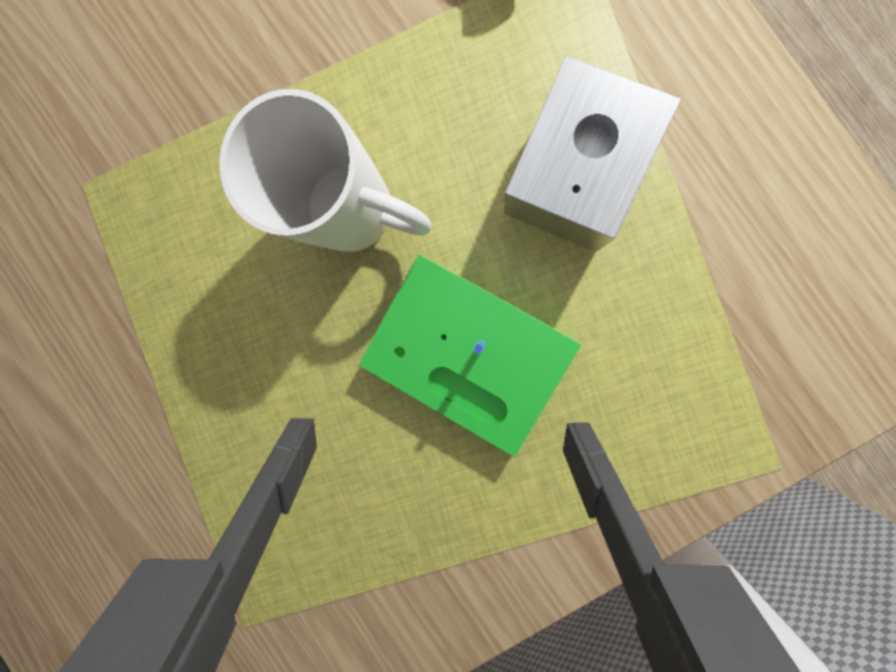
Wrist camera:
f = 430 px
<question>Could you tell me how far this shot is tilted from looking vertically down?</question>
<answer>About 7 deg</answer>
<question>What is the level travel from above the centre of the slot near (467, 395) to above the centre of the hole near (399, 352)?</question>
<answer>About 5.7 cm</answer>
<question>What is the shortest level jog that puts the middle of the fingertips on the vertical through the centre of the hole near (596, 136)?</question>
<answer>About 16.6 cm</answer>
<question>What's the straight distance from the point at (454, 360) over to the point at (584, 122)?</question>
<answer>About 17.1 cm</answer>
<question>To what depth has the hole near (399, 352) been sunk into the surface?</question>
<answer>About 0.6 cm</answer>
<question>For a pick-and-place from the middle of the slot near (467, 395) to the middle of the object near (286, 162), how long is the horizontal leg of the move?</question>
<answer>About 16.4 cm</answer>
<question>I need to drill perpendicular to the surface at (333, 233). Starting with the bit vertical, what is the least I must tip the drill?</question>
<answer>About 87 deg</answer>
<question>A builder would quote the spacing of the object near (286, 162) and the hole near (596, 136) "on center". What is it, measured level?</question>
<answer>About 17.1 cm</answer>
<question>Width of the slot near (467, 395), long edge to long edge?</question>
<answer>About 2.1 cm</answer>
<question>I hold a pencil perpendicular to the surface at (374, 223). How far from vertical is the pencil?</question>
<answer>About 86 deg</answer>
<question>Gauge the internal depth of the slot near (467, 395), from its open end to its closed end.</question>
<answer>About 1.1 cm</answer>
